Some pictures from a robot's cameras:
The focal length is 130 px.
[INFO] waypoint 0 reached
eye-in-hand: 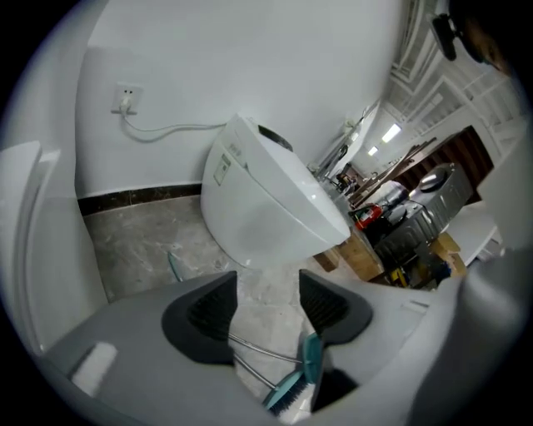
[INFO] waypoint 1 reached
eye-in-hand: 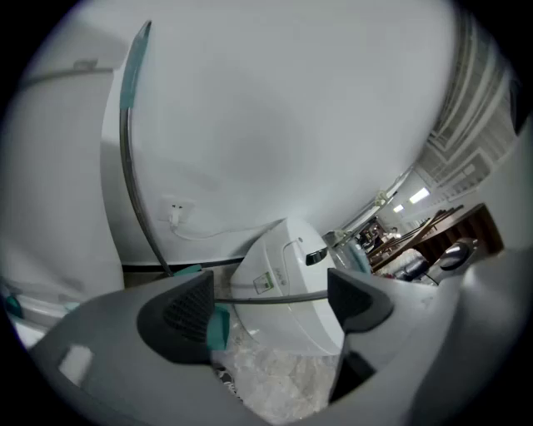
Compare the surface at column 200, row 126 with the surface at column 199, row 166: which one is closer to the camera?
Going with the surface at column 200, row 126.
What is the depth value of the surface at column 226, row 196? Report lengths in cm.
It's roughly 31.7 cm from the lens.
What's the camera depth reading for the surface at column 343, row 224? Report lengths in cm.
The depth is 172.1 cm.
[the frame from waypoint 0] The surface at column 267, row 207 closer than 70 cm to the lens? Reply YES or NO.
YES
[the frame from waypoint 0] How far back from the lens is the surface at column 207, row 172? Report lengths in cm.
Approximately 48.2 cm.
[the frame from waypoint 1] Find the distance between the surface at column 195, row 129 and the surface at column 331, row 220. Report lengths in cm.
Best guess: 123.7 cm.
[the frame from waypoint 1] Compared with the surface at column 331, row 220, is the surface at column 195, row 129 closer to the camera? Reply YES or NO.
YES
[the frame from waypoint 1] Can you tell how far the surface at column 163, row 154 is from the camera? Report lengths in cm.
The depth is 16.5 cm.
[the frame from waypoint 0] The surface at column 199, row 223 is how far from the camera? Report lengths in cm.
The surface at column 199, row 223 sits about 58.6 cm away.
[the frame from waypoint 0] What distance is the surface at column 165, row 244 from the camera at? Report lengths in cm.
The surface at column 165, row 244 sits about 41.6 cm away.
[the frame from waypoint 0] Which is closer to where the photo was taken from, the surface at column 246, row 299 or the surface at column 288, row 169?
The closer one is the surface at column 288, row 169.
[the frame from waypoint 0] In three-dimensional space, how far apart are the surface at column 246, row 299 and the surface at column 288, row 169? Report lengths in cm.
That's roughly 52.5 cm.
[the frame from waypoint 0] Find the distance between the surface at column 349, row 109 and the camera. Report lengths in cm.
Close to 107.4 cm.
